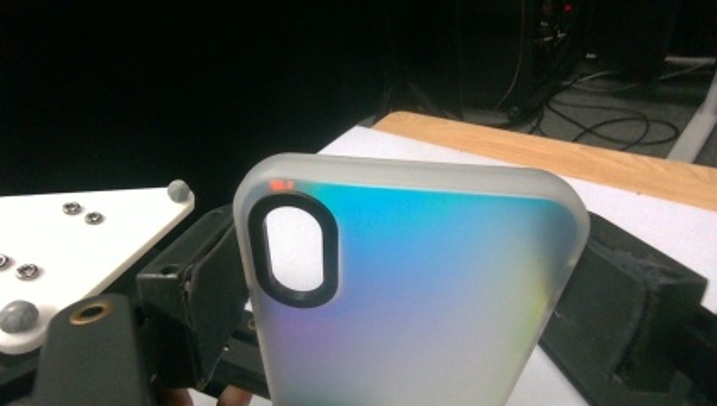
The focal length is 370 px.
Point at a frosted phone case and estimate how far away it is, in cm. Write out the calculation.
Pixel: (454, 239)
Edge pixels: (247, 279), (565, 279)
Apparent size = 565 − 247 = 318 px
Physical size ≈ 6.5 cm
Distance from the camera = focal length × physical size / apparent size = 370 × 6.5 / 318 = 7.6 cm
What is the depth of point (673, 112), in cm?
144.5
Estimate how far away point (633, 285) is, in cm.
6.5
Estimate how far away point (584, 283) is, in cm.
7.7
